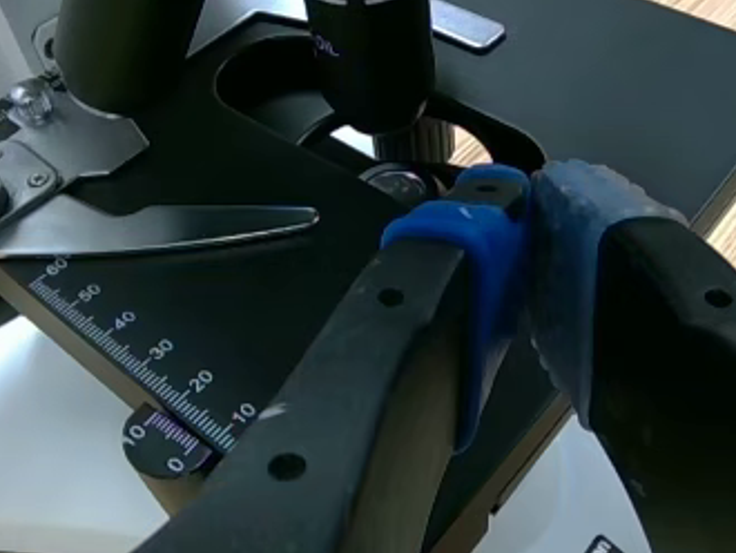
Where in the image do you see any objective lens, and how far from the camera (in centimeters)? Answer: 373,41, 16 cm
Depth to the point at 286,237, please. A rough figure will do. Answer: Approx. 16 cm.
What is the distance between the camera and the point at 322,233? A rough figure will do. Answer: Approx. 16 cm.
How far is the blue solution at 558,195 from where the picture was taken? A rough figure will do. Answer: Not in frame.
